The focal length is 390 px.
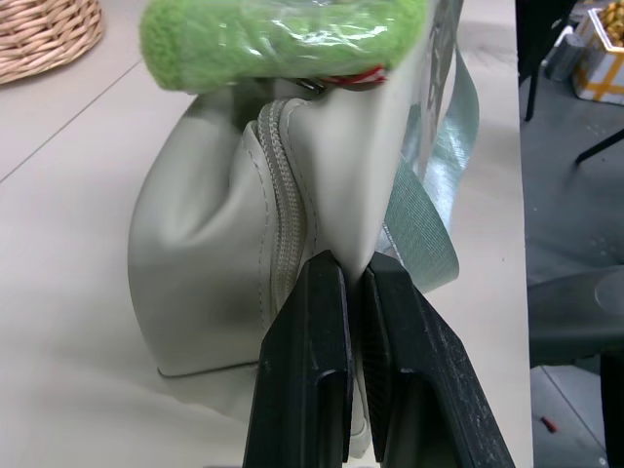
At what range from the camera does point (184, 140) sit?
4.28 inches

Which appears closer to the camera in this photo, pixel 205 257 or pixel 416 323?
pixel 416 323

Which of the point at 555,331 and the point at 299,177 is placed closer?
the point at 299,177

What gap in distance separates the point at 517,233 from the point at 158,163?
27.6cm

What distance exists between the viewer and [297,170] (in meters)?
0.096

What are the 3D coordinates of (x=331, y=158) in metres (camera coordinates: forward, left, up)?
(0.089, -0.004, 0.018)

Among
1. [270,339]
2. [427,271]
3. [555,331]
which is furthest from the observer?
[555,331]

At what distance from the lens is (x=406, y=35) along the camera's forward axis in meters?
0.092

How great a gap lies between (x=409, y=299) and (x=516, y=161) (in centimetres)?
33.4

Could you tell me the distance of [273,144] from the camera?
0.324ft

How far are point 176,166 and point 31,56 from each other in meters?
0.358

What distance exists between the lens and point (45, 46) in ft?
1.156

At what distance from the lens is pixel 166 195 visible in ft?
0.343

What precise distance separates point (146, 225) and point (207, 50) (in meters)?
0.048

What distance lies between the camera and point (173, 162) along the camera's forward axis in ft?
0.353

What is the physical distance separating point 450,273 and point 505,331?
0.459ft

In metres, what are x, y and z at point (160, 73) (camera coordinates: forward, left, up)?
(0.093, 0.037, 0.039)

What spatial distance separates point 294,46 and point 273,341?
0.067 metres

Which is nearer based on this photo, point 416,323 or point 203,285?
point 416,323

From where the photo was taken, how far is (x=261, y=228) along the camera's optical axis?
100 mm

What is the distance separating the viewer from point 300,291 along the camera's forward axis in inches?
2.87

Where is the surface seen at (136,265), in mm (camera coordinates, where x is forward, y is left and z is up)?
(107, 48, -8)

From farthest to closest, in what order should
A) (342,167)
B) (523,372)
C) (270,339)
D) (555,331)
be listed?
(555,331) → (523,372) → (342,167) → (270,339)
